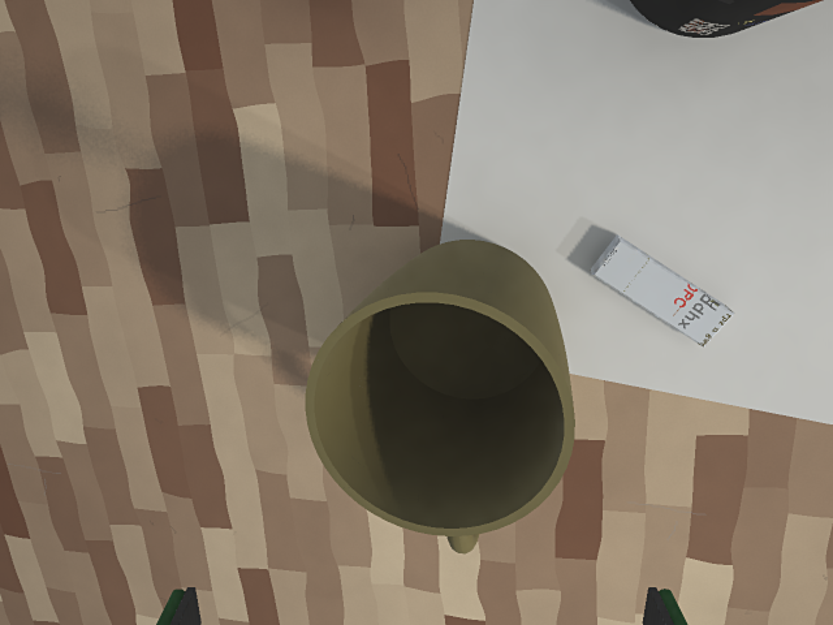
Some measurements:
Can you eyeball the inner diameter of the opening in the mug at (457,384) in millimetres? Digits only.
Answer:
84
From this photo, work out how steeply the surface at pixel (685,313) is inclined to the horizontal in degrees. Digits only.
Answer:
0
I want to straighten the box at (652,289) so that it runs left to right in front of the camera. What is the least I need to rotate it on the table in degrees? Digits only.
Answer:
31
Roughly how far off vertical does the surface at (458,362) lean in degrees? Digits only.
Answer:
90
